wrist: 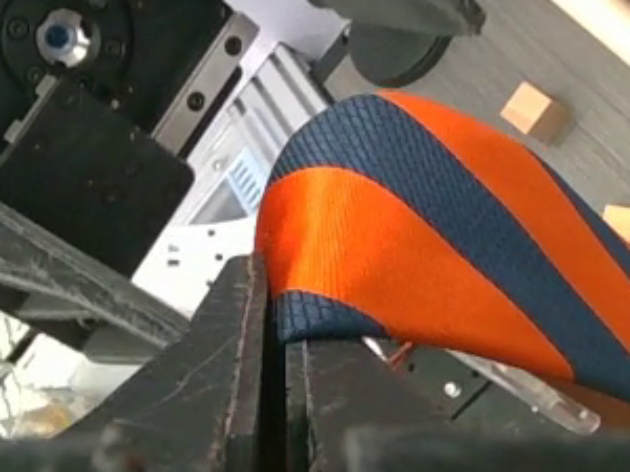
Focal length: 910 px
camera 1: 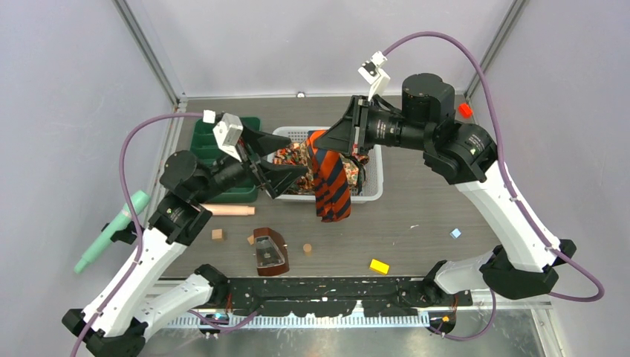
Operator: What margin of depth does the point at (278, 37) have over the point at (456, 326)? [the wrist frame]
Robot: 76.1 centimetres, approximately.
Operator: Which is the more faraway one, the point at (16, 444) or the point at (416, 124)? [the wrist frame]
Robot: The farther one is the point at (416, 124).
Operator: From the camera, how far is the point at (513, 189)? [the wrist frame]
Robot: I'd say 14.7 centimetres.
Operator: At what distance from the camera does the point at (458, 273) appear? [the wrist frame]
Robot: The camera is 13.0 centimetres from the point at (458, 273).
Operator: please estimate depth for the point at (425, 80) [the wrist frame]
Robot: 75.1 centimetres.
